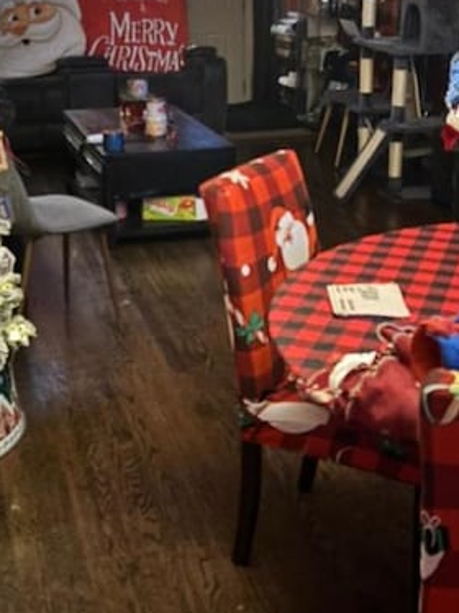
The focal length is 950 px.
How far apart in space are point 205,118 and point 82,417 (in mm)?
3747

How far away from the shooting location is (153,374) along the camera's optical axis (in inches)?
132

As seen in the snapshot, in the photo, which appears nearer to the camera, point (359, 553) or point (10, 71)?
point (359, 553)

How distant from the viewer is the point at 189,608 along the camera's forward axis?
2262 mm

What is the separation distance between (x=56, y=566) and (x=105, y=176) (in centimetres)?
236

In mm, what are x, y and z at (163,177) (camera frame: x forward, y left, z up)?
(4460, 316, 613)

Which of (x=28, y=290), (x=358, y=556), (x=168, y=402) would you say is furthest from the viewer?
(x=28, y=290)

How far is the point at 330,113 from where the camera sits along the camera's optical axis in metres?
6.68

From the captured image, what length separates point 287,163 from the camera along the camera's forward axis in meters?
2.28

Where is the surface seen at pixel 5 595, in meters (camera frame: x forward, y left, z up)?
(2.30, 0.52, -0.66)

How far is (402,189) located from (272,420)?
375 centimetres

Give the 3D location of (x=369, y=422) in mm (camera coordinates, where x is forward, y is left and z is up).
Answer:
(1601, -228, -183)

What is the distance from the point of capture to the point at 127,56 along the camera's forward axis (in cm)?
685

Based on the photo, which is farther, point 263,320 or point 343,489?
point 343,489

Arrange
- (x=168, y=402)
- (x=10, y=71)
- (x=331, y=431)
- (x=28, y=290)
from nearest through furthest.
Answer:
(x=331, y=431)
(x=168, y=402)
(x=28, y=290)
(x=10, y=71)

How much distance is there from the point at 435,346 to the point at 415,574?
1032 millimetres

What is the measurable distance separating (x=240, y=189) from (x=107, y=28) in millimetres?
5213

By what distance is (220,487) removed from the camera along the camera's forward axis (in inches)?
107

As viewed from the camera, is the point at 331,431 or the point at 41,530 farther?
the point at 41,530

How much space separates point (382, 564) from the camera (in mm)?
2410

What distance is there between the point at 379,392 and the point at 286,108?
22.2 ft

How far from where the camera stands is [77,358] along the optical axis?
11.4ft

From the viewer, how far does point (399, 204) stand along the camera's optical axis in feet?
17.9
